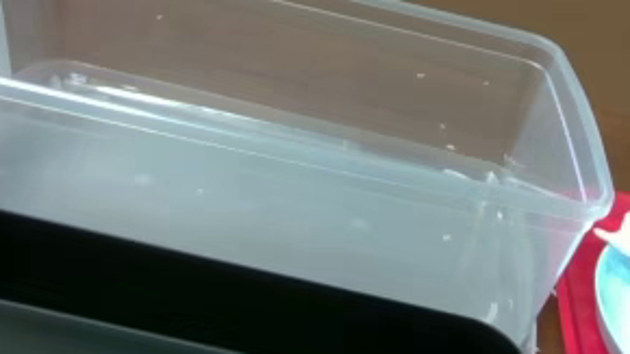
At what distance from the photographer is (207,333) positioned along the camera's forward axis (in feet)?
1.037

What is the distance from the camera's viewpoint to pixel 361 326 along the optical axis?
11.73 inches

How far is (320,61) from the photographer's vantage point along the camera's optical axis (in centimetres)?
44.8

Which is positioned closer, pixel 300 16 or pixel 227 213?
pixel 227 213

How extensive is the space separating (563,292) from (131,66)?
30.0cm

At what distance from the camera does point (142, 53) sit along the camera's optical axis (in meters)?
0.465

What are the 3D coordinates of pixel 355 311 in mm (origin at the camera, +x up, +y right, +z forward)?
(-55, 18, 295)

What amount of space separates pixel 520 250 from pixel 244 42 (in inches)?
9.28

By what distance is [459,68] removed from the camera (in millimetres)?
429

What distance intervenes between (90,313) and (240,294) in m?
0.067

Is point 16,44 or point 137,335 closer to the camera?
point 137,335

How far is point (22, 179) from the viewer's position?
0.320 m

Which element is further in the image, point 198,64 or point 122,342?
point 198,64

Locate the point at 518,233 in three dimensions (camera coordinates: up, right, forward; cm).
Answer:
(-2.3, 8.3, 27.9)

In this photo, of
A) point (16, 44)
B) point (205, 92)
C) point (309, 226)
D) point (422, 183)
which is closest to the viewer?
point (422, 183)

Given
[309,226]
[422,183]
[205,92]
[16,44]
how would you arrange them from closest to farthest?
[422,183] < [309,226] < [16,44] < [205,92]

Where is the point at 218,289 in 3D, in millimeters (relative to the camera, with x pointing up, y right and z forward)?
(-46, -38, 305)

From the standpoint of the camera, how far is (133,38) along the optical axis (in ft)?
1.508

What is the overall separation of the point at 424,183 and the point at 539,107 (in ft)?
0.588

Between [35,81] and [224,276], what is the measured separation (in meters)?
0.226

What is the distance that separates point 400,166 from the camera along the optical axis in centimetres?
26.8

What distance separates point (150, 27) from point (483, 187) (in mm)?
267

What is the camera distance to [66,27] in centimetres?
46.1
